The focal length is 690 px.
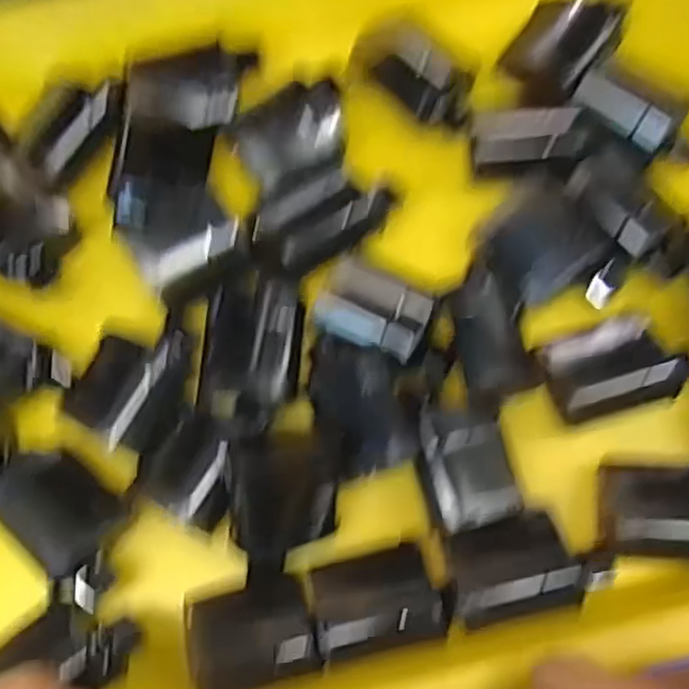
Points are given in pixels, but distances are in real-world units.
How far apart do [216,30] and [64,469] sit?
0.191 meters

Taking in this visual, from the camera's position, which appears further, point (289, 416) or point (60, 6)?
point (60, 6)

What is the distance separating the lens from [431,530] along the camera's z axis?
241 mm

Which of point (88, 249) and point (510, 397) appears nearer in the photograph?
point (510, 397)

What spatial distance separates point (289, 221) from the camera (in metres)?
0.275

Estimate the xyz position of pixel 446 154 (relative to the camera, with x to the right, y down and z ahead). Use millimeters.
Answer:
(43, -78, 300)

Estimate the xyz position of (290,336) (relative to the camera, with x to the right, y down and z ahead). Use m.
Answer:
(-0.019, -0.002, 0.259)

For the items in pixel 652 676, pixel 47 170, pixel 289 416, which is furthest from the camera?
pixel 47 170

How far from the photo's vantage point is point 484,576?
236 millimetres

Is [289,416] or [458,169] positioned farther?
[458,169]

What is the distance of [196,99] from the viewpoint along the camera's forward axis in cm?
29.9

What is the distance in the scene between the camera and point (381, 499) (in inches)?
9.73

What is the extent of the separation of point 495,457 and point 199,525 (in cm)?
10.9

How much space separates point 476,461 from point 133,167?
6.82 inches

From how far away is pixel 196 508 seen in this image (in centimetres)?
23.6

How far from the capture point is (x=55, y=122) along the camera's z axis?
0.293m

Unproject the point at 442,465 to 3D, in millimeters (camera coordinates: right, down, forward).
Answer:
(35, 44, 241)

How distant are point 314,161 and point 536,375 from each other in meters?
0.124

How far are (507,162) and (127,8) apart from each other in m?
0.168

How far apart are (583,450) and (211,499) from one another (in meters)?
0.138

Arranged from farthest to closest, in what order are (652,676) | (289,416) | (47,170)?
(47,170)
(289,416)
(652,676)

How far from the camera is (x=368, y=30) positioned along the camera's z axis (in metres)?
0.297

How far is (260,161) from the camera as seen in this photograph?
11.28 inches
